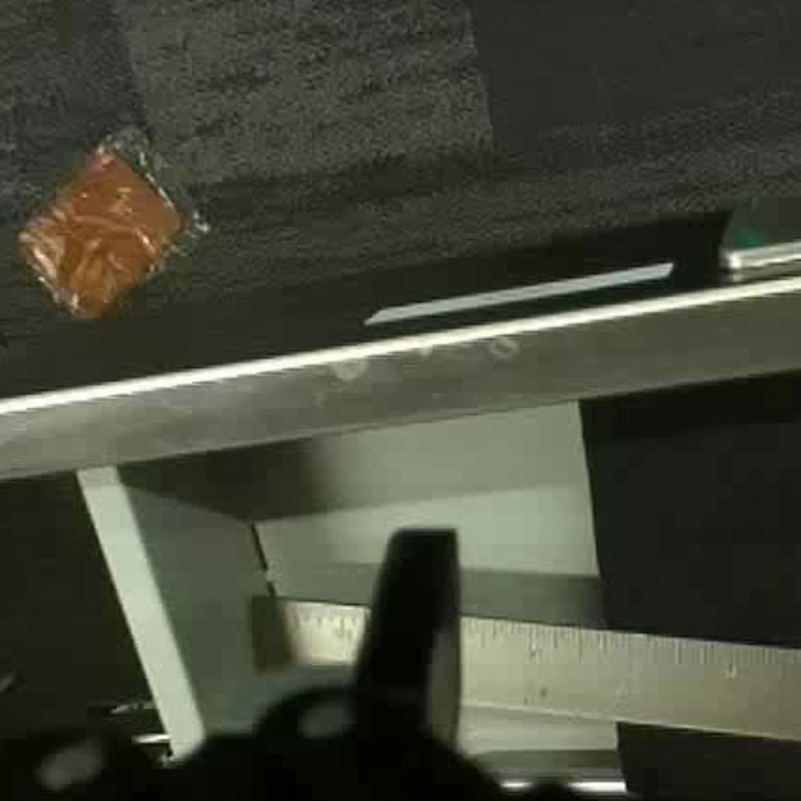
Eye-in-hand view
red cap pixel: not found
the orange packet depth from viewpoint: 1141 millimeters
